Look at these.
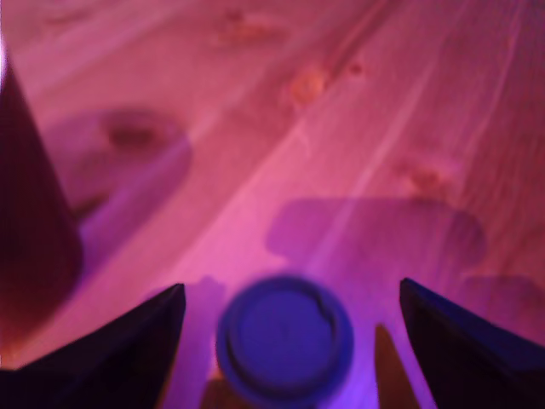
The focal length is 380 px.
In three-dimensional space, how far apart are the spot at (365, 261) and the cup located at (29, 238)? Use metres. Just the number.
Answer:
0.120
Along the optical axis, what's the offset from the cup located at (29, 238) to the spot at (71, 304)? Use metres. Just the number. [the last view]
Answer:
0.028
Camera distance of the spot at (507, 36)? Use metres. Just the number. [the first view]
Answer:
0.296
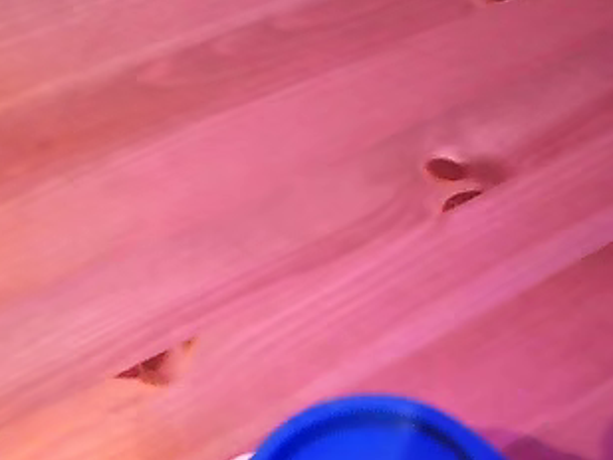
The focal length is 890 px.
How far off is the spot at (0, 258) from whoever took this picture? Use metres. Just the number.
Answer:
0.333
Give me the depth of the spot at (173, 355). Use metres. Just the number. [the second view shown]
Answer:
0.306
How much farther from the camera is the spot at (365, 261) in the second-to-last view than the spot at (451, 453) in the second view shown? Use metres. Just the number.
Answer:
0.059
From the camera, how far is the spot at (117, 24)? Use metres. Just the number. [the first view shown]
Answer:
0.279
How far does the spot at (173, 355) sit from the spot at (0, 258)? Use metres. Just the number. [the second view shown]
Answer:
0.078
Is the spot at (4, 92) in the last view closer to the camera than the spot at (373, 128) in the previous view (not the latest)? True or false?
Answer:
false
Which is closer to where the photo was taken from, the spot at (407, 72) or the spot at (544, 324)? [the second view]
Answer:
spot at (544, 324)
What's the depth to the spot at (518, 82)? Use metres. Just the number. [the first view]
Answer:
0.254
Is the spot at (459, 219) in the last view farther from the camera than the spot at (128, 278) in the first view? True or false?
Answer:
true
